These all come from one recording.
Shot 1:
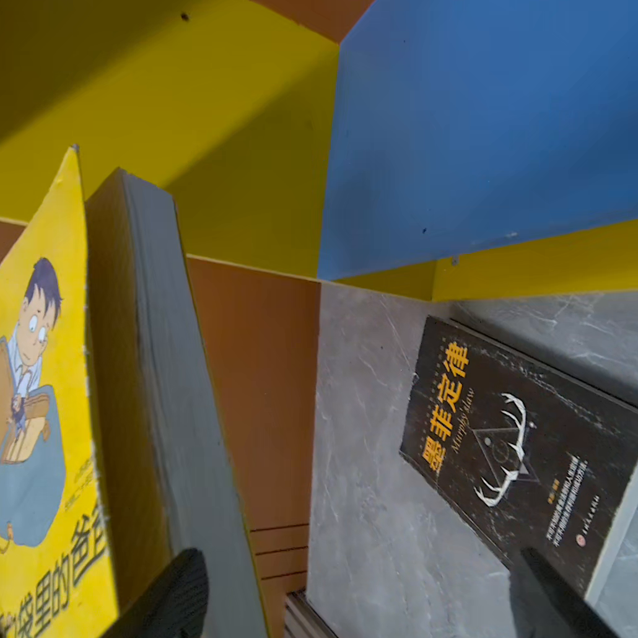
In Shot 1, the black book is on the right.
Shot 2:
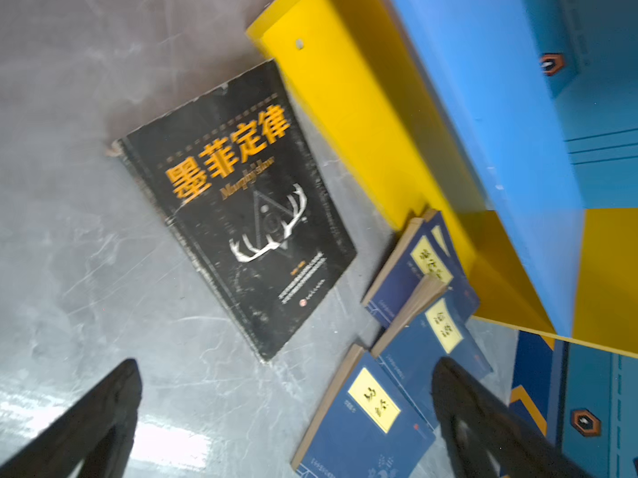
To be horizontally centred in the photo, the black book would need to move right.
